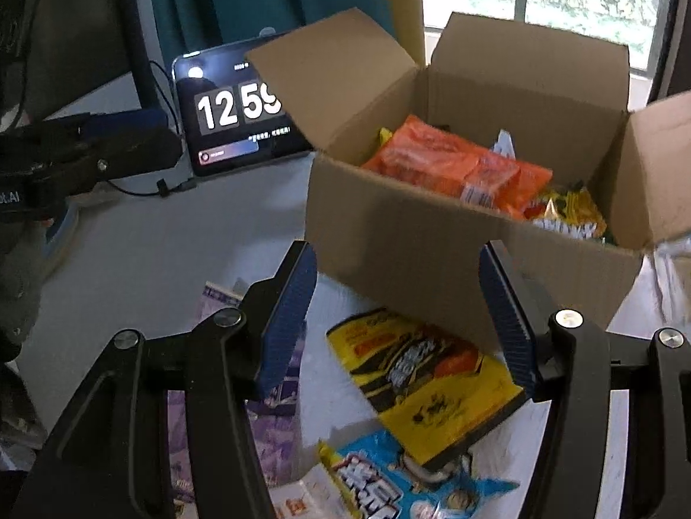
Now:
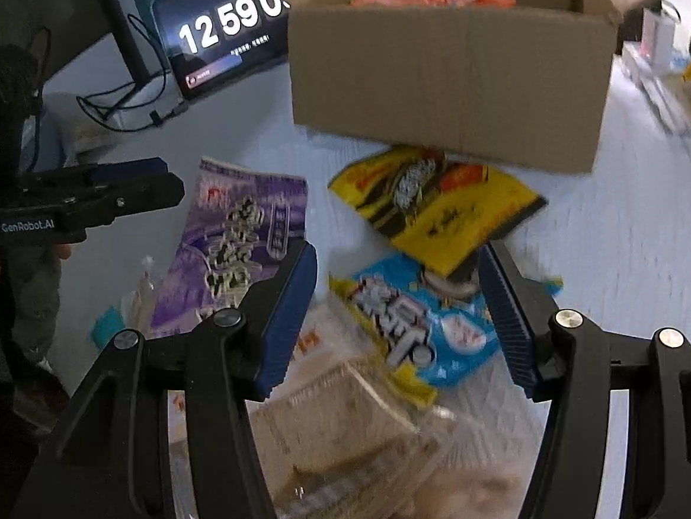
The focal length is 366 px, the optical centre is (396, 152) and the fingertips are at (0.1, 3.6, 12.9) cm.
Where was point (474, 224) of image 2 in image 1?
[458, 419]
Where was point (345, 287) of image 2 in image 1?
[331, 458]
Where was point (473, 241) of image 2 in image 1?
[452, 438]
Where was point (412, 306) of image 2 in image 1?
[387, 489]
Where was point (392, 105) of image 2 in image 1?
[403, 283]
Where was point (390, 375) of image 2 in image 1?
out of view
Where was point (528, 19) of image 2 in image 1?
[558, 239]
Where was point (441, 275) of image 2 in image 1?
[417, 462]
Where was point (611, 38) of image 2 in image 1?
[636, 271]
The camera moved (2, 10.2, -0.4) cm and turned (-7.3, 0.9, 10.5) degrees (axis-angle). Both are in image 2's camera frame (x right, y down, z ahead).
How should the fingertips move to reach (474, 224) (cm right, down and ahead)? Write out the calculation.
Same point in image 1: (458, 419)
Lens distortion: too large to triangulate
Estimated depth ≈ 22.6 cm
Right of the camera ≈ 5.0 cm
Down from the camera ≈ 4.6 cm
Offset = (right, down, depth) − fingertips = (5.0, 4.6, 22.6) − (0.1, 3.6, 12.9) = (4.9, 1.0, 9.7) cm
Between the fingers? no
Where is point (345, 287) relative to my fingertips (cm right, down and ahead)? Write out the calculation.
Same point in image 1: (331, 458)
Lens distortion: too large to triangulate
Estimated depth ≈ 20.0 cm
Right of the camera ≈ -3.0 cm
Down from the camera ≈ 7.8 cm
Offset = (right, down, depth) − fingertips = (-3.0, 7.8, 20.0) − (0.1, 3.6, 12.9) = (-3.1, 4.2, 7.1) cm
Between the fingers? no
